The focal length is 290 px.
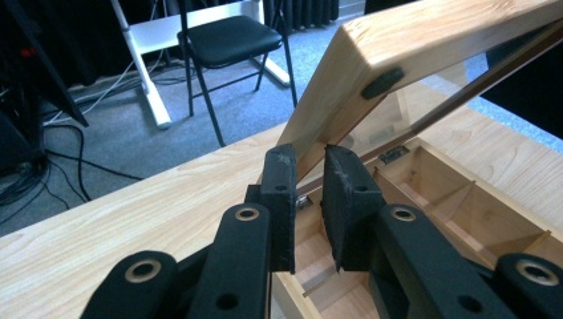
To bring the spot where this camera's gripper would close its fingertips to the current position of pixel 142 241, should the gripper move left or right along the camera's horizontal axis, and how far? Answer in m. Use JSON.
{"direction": "left", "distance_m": 0.174}

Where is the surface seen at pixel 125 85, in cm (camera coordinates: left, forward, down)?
(97.1, 178.2, -46.1)

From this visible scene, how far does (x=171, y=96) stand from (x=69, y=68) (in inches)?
24.95

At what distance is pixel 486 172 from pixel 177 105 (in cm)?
155.0

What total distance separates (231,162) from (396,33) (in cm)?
37.0

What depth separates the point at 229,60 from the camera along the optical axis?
1110mm

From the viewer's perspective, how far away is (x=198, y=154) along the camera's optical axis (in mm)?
1344

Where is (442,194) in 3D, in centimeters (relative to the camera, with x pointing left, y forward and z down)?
(-18.3, 32.6, 4.0)

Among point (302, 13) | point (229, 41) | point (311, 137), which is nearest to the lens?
point (311, 137)

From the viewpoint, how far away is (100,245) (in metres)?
0.337

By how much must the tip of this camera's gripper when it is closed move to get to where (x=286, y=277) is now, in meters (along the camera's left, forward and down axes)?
(0.006, 0.114, 0.085)

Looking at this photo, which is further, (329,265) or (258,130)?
(258,130)

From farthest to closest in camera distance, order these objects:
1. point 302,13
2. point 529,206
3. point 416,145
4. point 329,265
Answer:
point 302,13, point 529,206, point 416,145, point 329,265

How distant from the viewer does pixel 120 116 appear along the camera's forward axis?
5.209 feet

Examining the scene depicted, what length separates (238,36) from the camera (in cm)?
119.5

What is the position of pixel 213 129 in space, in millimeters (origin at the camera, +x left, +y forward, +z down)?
(348, 1466, -154)

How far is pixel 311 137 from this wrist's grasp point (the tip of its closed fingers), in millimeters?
16

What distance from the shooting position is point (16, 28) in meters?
1.028

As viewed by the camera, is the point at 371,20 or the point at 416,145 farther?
the point at 416,145

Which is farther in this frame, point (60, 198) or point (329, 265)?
point (60, 198)

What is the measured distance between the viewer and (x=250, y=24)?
1.287 meters

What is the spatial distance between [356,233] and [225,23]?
4.609 feet

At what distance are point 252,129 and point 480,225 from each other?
4.032 feet

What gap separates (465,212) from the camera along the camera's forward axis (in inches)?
12.15

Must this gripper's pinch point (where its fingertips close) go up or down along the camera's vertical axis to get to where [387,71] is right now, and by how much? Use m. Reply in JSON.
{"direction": "up", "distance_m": 0.031}

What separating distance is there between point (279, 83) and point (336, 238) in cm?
174.8

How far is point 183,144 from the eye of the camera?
1.398m
